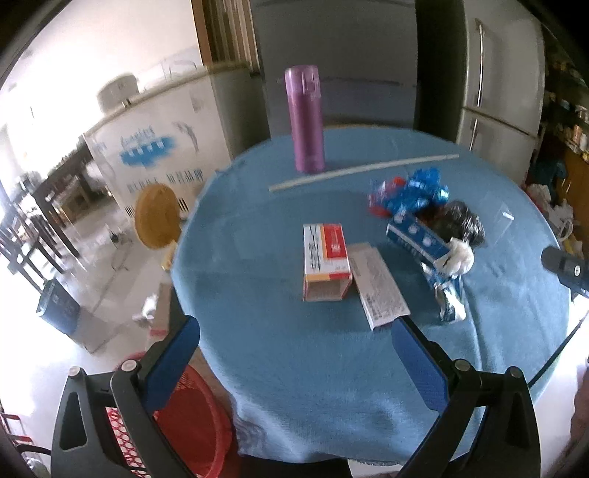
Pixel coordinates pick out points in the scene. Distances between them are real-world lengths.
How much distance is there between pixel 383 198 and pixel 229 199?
27.9 cm

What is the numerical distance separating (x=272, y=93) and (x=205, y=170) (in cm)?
53.5

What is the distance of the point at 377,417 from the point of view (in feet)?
0.53

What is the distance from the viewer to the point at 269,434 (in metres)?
0.18

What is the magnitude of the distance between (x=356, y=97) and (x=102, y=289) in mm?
1714

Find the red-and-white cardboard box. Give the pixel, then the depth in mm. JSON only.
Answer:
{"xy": [326, 263], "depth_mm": 236}

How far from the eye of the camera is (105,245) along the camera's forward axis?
1357 millimetres

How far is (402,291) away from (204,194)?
1.317ft

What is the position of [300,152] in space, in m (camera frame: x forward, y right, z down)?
(0.426, 0.013, -0.201)

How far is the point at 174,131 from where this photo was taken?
2.840 feet

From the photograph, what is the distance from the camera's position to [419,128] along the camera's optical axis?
3.866 feet

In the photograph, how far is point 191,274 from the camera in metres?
0.30

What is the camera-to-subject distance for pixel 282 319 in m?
0.25

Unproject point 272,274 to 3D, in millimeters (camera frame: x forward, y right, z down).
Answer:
(290, -27, 28)

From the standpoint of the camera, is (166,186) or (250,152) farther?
(166,186)

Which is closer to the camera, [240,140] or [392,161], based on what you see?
[392,161]

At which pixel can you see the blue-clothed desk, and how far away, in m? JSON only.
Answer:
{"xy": [257, 228], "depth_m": 0.352}

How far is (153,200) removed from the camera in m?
0.88
